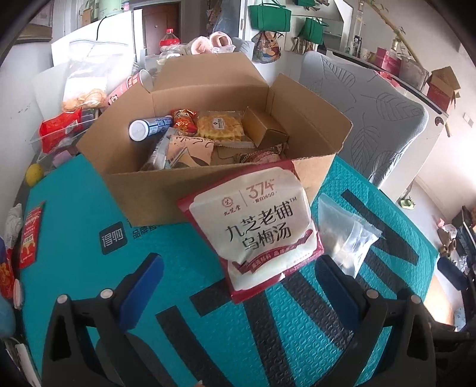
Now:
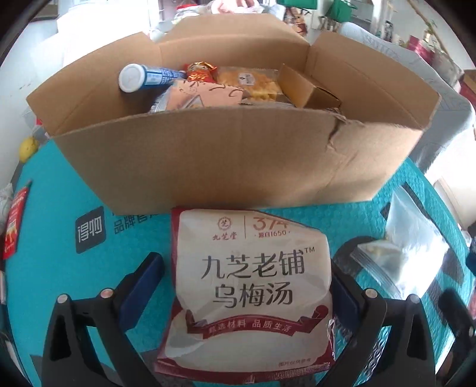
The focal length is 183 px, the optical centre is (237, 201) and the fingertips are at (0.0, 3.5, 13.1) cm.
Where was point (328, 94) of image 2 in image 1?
[278, 132]
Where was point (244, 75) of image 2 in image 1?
[217, 120]
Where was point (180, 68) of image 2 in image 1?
[168, 112]
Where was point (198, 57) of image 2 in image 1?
[181, 103]
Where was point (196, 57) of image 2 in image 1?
[180, 103]
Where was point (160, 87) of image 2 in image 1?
[157, 135]
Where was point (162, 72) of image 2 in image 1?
[158, 123]
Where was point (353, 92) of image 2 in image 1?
[296, 127]
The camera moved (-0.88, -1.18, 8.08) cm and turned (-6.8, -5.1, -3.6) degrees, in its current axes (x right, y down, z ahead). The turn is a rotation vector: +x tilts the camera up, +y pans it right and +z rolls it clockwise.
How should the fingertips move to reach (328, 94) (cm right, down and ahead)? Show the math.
Same point in image 1: (278, 132)
Lens distortion: too large to triangulate
Depth by eye ≈ 15.9 cm
Right of the camera ≈ 10.1 cm
Down from the camera ≈ -11.8 cm
Offset = (right, down, depth) − fingertips = (10.1, -11.8, 15.9) − (0.0, 3.5, 13.1) = (10.1, -15.3, 2.8) cm
Is that point where the fingertips would close? no
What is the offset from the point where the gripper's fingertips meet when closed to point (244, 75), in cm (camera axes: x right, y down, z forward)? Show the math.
Same point in image 1: (217, 120)
Lens distortion: too large to triangulate
Depth by eye ≈ 20.3 cm
Right of the camera ≈ 0.9 cm
Down from the camera ≈ -16.9 cm
Offset = (right, down, depth) − fingertips = (0.9, -16.9, 20.3) − (0.0, 3.5, 13.1) = (0.9, -20.4, 7.2) cm
Is that point where the fingertips would close? no
